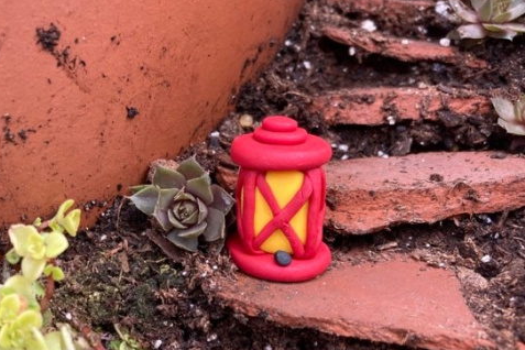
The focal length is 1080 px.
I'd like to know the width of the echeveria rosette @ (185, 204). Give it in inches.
1 inch
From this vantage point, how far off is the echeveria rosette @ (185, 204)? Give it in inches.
11 inches
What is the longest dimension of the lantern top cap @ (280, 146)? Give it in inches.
1 inch
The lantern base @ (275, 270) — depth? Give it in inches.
11 inches
